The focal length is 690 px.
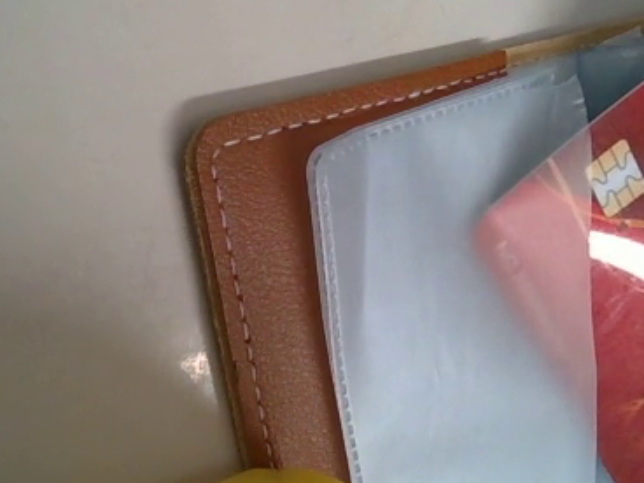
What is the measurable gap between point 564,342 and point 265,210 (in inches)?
2.65

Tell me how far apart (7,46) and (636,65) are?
3.87 inches

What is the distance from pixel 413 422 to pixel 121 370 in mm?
49

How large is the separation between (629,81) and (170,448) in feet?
0.308

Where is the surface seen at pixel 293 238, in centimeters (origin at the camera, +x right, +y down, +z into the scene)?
(-0.4, 0.0, 8.9)

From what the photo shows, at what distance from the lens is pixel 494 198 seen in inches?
4.39

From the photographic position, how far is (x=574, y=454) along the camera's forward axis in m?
0.136

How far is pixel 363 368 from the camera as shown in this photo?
3.92 inches

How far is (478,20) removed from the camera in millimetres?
110

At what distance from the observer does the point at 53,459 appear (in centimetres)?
7.5

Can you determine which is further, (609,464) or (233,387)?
(609,464)

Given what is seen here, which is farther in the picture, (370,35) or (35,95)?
(370,35)

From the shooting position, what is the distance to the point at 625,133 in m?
0.115

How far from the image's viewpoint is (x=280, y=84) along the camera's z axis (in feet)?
0.286

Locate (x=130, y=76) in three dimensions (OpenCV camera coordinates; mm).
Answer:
(-21, -18, 74)

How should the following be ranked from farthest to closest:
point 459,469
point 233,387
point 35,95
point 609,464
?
point 609,464 → point 459,469 → point 233,387 → point 35,95

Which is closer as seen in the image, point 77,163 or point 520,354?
point 77,163

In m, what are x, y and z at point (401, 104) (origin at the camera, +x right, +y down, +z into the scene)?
(0.011, -0.019, 0.098)

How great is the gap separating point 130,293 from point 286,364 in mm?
24

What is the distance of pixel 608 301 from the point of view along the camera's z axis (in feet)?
0.408

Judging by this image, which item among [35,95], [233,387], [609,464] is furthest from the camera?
[609,464]

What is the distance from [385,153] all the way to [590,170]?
41mm

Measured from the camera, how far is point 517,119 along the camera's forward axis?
112 mm
